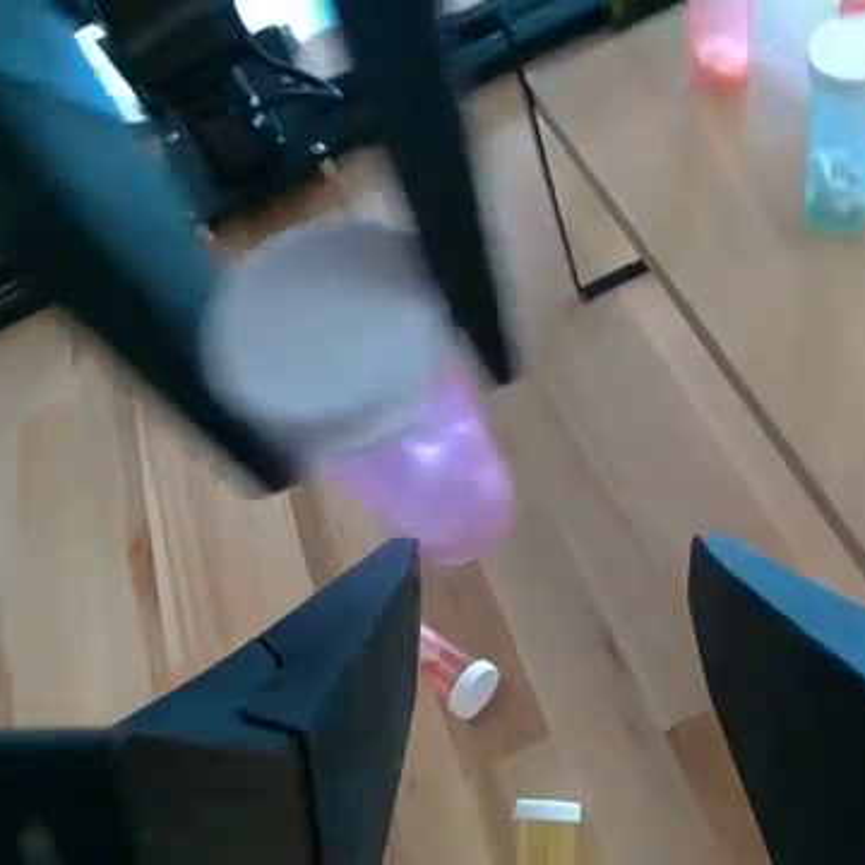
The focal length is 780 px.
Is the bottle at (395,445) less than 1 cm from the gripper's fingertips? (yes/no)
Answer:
No.
